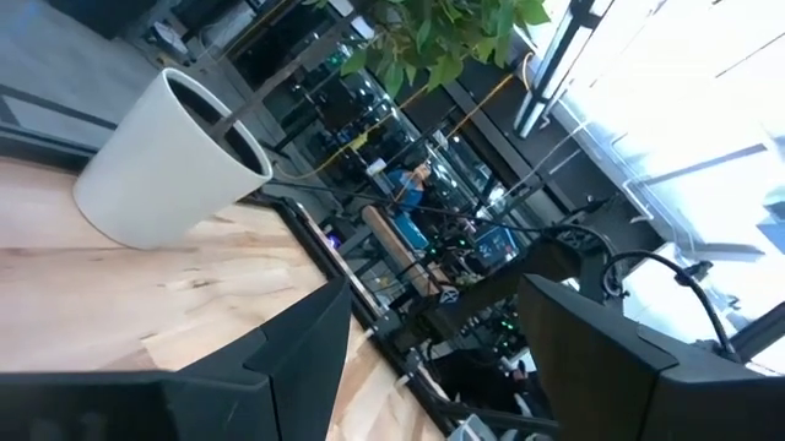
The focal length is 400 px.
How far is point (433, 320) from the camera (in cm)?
74.3
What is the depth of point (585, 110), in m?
4.49
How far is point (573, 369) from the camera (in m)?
0.08
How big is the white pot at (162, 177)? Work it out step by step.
Actual size ≈ 17.4 cm
Edge pixels: (112, 238), (229, 110)
Size in pixels = √((229 - 112)² + (238 - 110)²) = 173 px
